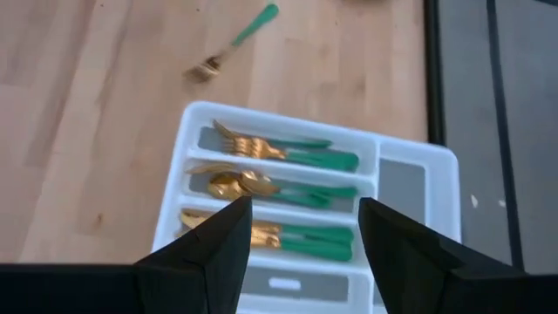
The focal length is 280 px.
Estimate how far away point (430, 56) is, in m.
0.492
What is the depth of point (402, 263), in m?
0.075
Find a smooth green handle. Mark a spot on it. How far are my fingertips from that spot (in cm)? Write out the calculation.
Where the fingertips would meet: pixel (307, 206), depth ≈ 10.9 cm
Smooth green handle: pixel (332, 251), depth ≈ 37.5 cm
Forward = object depth − fingertip depth = 37.5 − 10.9 = 26.6 cm
Right of the fingertips ≈ 5.9 cm
Down from the fingertips ≈ 10.5 cm
Distance = √(forward² + right² + down²) = √(26.6² + 5.9² + 10.5²) = 29.2 cm
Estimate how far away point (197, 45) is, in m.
0.420
